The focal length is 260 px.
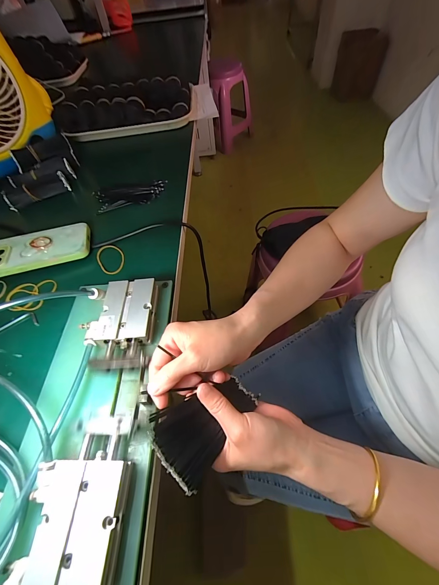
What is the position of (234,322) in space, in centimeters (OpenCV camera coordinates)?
(1.5, 2.9, 25.8)

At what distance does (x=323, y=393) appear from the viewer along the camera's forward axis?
0.444 meters

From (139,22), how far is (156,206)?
140.8 centimetres

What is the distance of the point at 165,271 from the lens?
405 mm

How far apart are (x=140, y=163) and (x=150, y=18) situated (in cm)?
114.4

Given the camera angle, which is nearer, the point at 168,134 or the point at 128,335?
the point at 128,335

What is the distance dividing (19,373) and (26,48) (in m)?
0.975

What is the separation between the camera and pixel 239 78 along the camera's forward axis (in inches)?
67.04

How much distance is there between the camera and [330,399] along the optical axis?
45.0 centimetres

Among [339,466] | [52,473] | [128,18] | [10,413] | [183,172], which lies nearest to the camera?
[52,473]

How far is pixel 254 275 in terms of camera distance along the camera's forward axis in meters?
0.953

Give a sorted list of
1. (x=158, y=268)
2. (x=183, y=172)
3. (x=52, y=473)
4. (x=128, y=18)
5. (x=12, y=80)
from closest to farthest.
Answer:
(x=52, y=473) < (x=158, y=268) < (x=12, y=80) < (x=183, y=172) < (x=128, y=18)

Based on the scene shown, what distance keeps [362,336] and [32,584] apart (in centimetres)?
41.0

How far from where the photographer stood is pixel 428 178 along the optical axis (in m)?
0.211

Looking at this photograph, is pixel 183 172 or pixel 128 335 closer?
pixel 128 335

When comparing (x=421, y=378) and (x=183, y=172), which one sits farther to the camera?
(x=183, y=172)

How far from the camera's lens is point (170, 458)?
211 millimetres

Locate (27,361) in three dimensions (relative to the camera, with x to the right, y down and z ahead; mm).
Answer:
(-215, 77, 293)

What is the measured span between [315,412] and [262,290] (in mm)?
307

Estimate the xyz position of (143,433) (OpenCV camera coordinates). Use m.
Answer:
(-0.067, 0.124, 0.230)

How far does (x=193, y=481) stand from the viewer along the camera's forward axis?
209 millimetres

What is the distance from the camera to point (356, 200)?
11.61 inches

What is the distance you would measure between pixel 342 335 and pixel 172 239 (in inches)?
13.18
